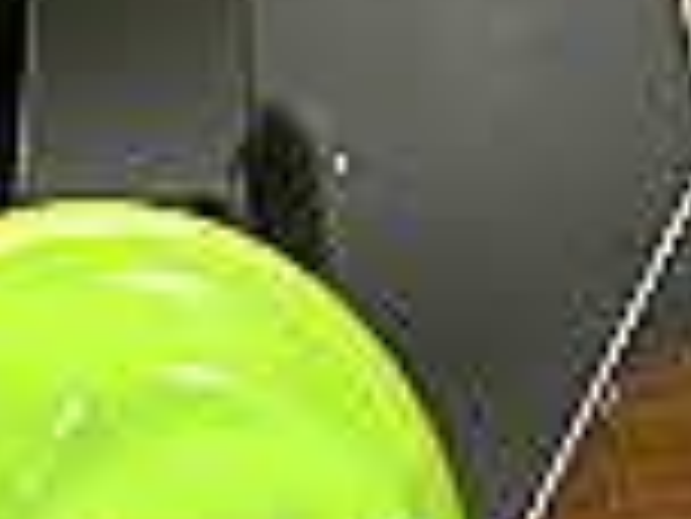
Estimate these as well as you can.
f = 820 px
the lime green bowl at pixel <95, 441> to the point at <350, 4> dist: 0.337 meters
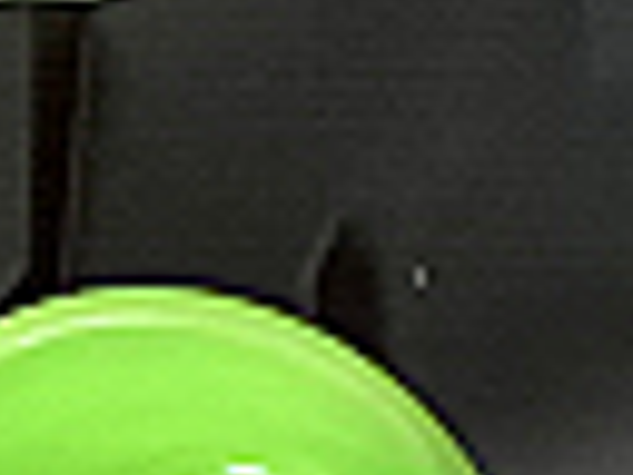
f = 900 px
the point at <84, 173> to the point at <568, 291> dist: 0.327 meters
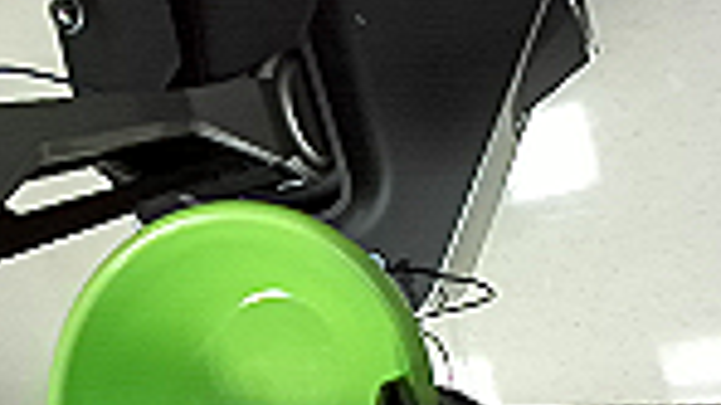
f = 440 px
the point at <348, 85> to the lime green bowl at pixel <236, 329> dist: 0.311 meters
